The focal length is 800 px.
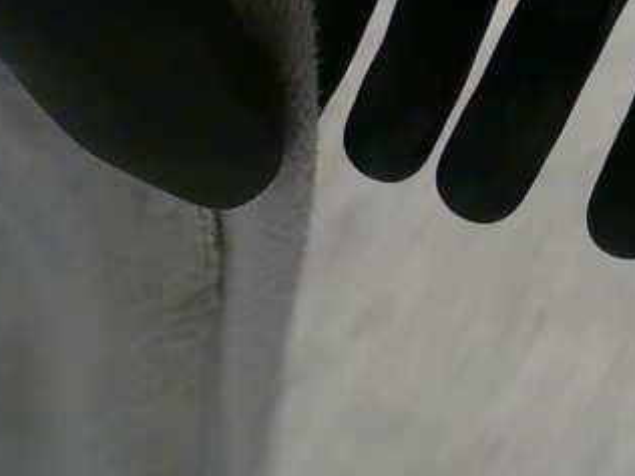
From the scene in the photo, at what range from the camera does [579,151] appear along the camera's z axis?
18.33 inches

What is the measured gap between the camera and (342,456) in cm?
49.1

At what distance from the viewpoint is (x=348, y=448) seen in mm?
491

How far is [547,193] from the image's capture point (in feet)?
1.546

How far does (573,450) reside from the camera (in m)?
0.450

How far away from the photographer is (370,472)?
1.588ft

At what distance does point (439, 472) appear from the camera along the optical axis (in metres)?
0.472
